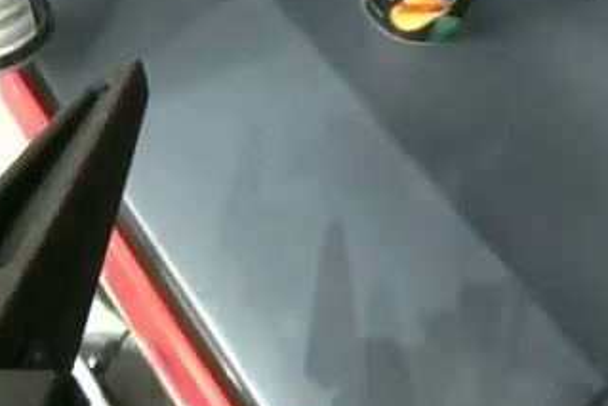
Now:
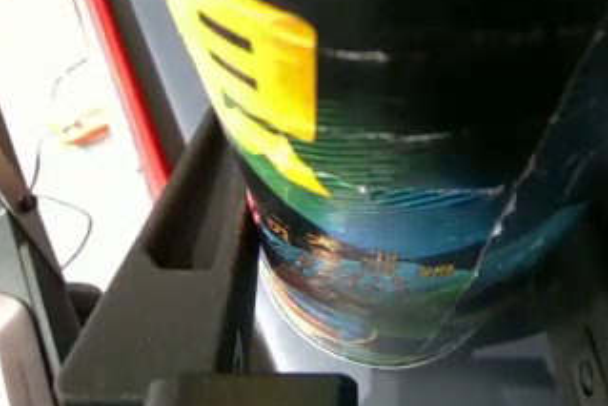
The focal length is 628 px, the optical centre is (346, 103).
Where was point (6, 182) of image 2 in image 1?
out of view
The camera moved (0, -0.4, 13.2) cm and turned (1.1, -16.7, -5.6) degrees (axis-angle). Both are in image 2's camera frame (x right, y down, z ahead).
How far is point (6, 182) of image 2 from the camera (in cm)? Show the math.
In image 1: out of view, so can't triangulate
Depth by eye ~ 30.3 cm
